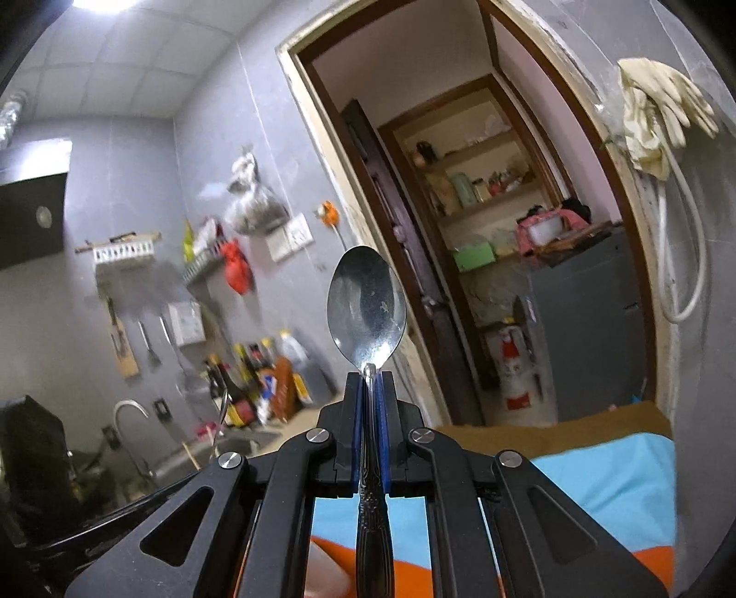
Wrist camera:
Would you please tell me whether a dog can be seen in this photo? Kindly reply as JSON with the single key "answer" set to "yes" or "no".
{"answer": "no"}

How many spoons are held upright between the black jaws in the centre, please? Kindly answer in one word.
One

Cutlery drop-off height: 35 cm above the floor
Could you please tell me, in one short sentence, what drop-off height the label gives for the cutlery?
The label gives a drop-off height of 35 cm above the floor.

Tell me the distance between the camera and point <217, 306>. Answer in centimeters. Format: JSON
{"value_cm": 109.4}

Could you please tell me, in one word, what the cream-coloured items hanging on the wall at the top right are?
Gloves

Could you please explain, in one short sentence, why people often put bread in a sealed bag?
A sealed bag helps keep the bread from drying out.

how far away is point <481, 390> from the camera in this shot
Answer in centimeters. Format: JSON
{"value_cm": 184.7}

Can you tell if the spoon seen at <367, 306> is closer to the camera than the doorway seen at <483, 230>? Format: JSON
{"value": true}

